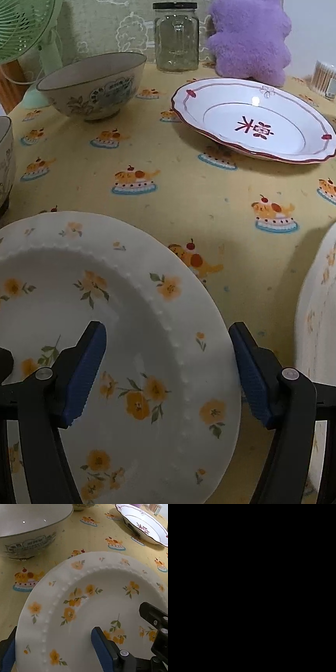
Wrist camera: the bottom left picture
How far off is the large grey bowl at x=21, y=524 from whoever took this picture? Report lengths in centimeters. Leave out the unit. 15.5
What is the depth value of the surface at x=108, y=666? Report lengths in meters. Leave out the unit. 0.072
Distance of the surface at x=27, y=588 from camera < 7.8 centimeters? no
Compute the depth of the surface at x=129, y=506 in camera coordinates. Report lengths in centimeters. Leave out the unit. 28.8
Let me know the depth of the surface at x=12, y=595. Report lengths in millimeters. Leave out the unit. 127
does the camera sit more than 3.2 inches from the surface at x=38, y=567 yes
